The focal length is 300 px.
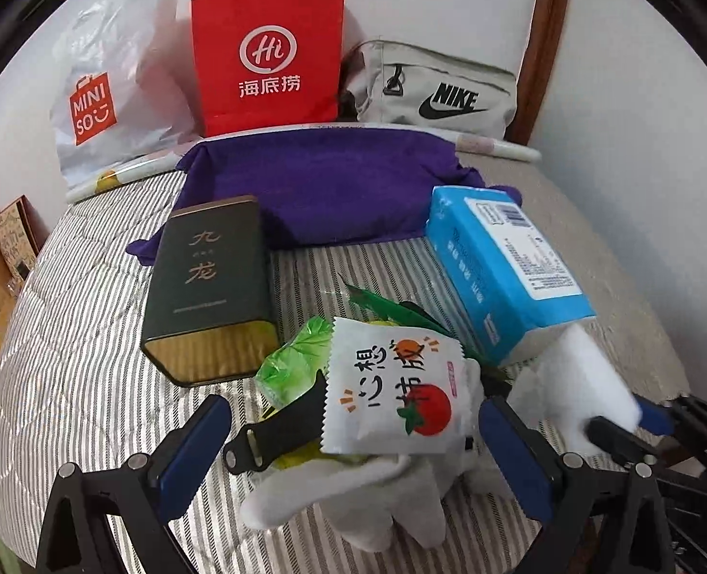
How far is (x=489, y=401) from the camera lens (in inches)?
3.83

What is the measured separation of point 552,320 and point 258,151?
0.389 metres

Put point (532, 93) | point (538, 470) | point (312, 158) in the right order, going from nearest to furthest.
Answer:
point (538, 470)
point (312, 158)
point (532, 93)

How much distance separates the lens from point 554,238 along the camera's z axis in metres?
0.336

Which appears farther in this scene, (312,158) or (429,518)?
(312,158)

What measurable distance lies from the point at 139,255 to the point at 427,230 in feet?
0.906

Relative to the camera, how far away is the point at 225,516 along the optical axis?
12.2cm

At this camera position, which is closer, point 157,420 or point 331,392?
point 331,392

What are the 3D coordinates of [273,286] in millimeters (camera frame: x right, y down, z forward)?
(-65, -1, 236)

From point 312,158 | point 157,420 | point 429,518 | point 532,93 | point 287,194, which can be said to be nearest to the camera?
point 429,518

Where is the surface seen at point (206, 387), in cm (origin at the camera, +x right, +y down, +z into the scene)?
(-10.0, 6.6, 17.5)

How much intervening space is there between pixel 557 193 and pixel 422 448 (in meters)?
0.554

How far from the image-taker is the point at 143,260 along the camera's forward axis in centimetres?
23.6

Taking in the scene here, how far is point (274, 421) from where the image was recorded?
0.133 m

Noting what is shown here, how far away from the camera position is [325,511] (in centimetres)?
9.2

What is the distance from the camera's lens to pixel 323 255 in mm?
263

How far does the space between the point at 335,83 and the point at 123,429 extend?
1.712 feet

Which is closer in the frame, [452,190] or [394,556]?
[394,556]

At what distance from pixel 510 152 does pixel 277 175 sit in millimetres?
441

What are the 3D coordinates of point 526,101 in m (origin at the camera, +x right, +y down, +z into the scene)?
(0.438, -0.490, 0.556)

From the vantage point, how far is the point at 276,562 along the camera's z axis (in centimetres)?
10.8

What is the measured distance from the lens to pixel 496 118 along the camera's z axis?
45.4 cm

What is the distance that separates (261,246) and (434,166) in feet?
0.933
